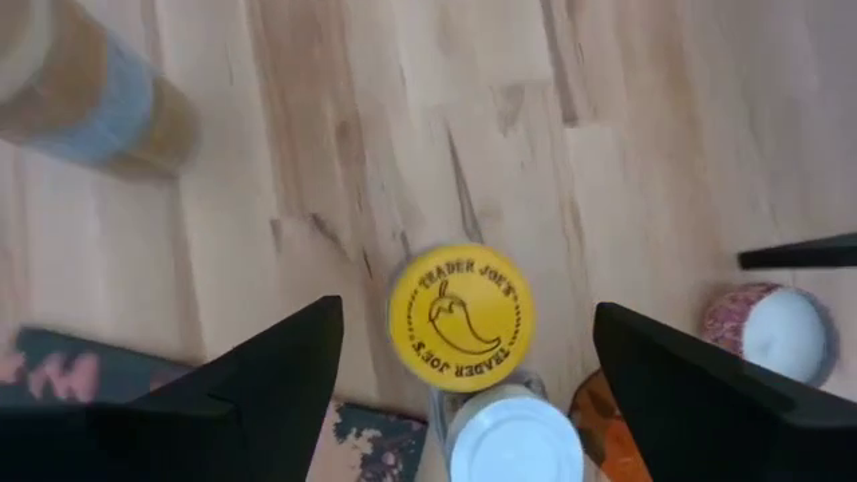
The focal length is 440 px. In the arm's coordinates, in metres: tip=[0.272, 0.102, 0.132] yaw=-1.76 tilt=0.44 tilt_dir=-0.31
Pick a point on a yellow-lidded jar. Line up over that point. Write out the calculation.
Yellow-lidded jar: at (459, 309)
Where the gripper would land: (458, 308)
Gap right in the image ~ 0.001 m
Gap up in the image ~ -0.001 m
Image right, in the arm's axes = (cos(yaw), sin(yaw)) = (cos(-1.76), sin(-1.76)) = (-0.188, -0.982)
Image up, in the arm's axes = (-sin(yaw), cos(yaw)) = (0.982, -0.188)
Move = gap right * image right + gap up * image up = 0.001 * (-0.188, -0.982) + (-0.001) * (0.982, -0.188) = (-0.001, -0.001) m
Target = tip + move = (0.272, 0.102) + (-0.001, -0.001) = (0.271, 0.101) m
Length of the move = sqrt((-0.001)**2 + (-0.001)**2) = 0.001 m
Lined up already (within 0.02 m)? 0.001 < 0.02, so yes
